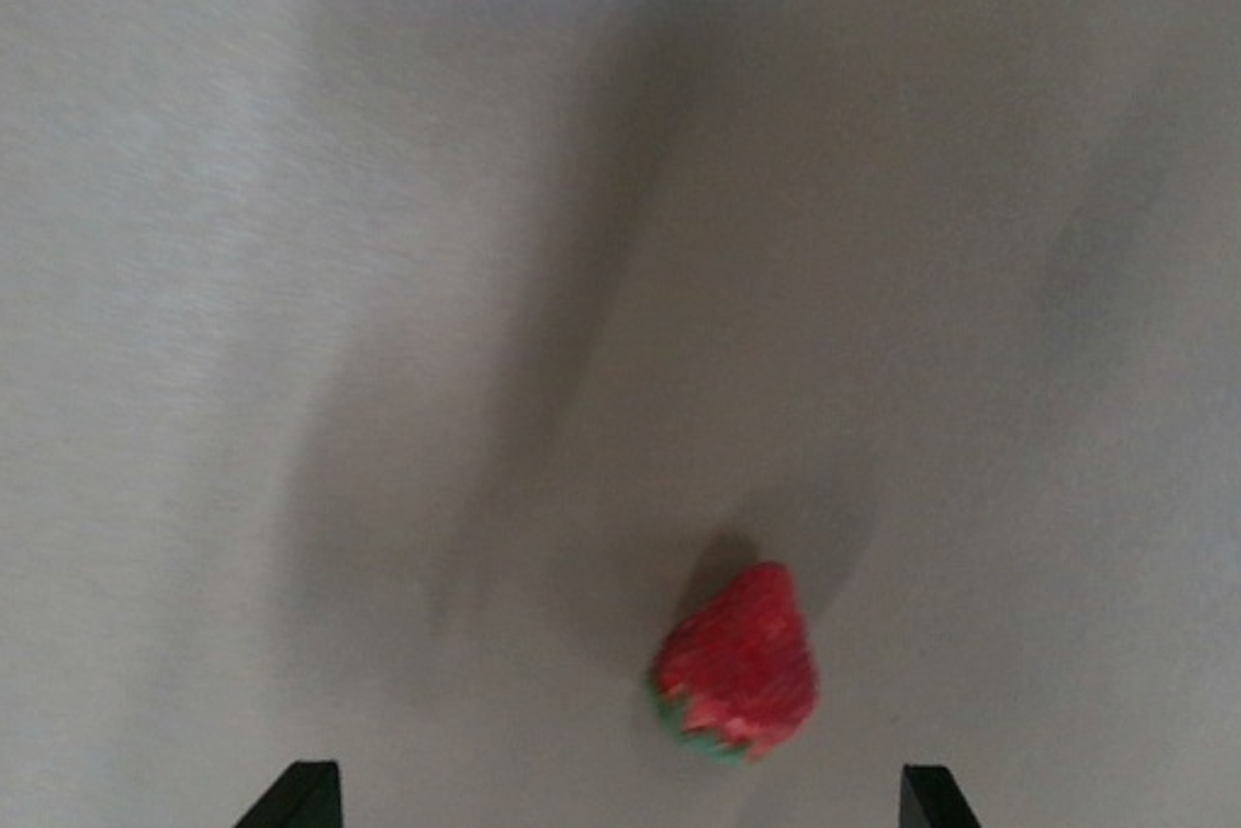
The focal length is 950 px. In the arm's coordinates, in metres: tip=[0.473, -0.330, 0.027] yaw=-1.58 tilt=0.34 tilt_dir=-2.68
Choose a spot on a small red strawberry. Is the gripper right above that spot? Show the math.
Small red strawberry: at (733, 678)
Where the gripper would land: (609, 681)
Gap right in the image ~ 0.023 m
Gap up in the image ~ 0.007 m
Image right, in the arm's axes = (cos(yaw), sin(yaw)) = (cos(-1.58), sin(-1.58)) = (-0.009, -1.000)
Image up, in the arm's axes = (-sin(yaw), cos(yaw)) = (1.000, -0.009)
Move = gap right * image right + gap up * image up = 0.023 * (-0.009, -1.000) + 0.007 * (1.000, -0.009) = (0.007, -0.023) m
Goal = tip + move = (0.473, -0.330) + (0.007, -0.023) = (0.480, -0.353) m
Length of the move = sqrt(0.007**2 + (-0.023)**2) = 0.024 m
Lined up (within 0.02 m)? 0.024 >= 0.02, so no
